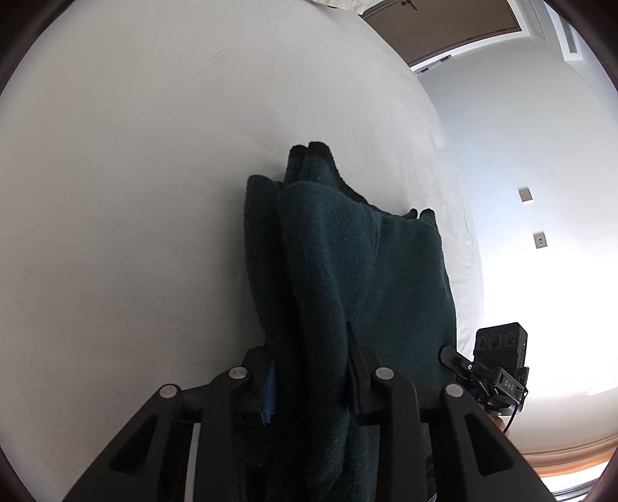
What's the distance from my viewpoint to the point at column 214, row 302 (metres)? Digits only.
Answer: 0.112
How far away from the viewer does the point at column 318, row 433 sit (metres)? Digits only.
Answer: 0.082
What is the Euclidean distance between the point at column 214, row 302 and the point at column 197, row 275 (metres)? Digits only.
Answer: 0.016
